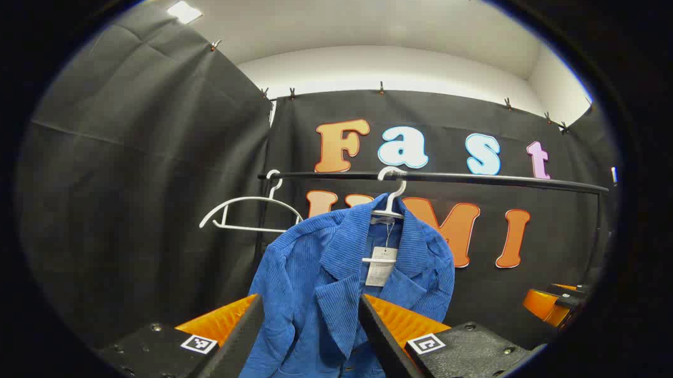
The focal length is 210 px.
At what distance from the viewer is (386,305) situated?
0.391 feet

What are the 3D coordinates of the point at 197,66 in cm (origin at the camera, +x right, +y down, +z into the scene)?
(-56.0, -61.6, 54.9)

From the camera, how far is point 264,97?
3.581 feet

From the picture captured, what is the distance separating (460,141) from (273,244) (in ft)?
3.03

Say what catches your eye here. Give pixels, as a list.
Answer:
- black cloth walls [133, 177]

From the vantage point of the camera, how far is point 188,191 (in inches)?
22.99

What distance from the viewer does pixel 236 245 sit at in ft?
2.69

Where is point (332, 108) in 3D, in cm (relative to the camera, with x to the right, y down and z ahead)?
(-1.0, -50.5, 103.2)

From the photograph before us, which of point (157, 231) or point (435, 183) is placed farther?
point (435, 183)

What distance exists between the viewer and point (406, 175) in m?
0.35

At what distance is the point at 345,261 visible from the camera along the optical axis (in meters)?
0.28

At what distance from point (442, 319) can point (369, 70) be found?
5.005 feet

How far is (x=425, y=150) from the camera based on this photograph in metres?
0.83

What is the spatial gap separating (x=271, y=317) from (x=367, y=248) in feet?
0.74

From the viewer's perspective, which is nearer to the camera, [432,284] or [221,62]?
[432,284]

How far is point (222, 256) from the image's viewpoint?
2.402ft

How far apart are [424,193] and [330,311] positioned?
673mm

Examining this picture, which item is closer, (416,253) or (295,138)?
(416,253)
